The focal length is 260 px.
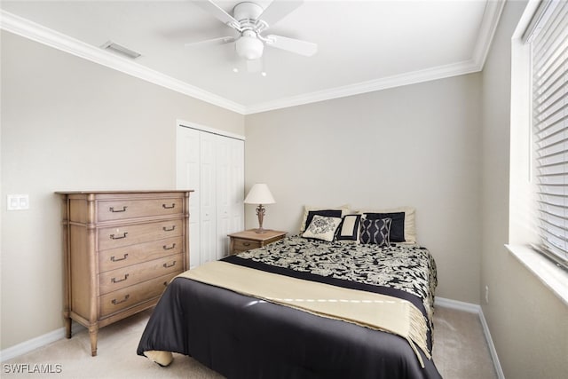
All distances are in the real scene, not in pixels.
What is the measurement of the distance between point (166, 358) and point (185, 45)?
234 centimetres

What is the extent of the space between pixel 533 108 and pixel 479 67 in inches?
56.9

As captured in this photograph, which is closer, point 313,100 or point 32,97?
point 32,97

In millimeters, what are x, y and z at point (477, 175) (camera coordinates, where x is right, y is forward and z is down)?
(1991, 2721, -146)

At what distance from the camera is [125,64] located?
8.91ft

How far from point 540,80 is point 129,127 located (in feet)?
11.0

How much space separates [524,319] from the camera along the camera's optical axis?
1.32m

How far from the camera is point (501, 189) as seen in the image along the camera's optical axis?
1852mm

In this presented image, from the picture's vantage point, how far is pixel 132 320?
259 centimetres

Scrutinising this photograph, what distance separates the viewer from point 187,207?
286cm

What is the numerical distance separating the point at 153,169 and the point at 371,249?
100 inches

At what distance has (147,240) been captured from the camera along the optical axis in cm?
246

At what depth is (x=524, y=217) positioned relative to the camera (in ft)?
5.19

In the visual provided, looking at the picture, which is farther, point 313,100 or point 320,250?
point 313,100

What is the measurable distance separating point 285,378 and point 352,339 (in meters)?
0.45

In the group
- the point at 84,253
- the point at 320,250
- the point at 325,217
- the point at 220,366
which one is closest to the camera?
the point at 220,366

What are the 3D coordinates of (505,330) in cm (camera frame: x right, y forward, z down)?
(140, 167, 89)

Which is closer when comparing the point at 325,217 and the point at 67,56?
the point at 67,56

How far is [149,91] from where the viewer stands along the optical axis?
299cm

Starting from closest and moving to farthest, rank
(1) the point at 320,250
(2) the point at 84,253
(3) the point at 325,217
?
1. (2) the point at 84,253
2. (1) the point at 320,250
3. (3) the point at 325,217

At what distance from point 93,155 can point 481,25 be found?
11.7ft

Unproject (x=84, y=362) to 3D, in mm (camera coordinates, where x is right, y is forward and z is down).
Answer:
(-1484, 1965, 1289)

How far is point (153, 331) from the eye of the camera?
1808 mm
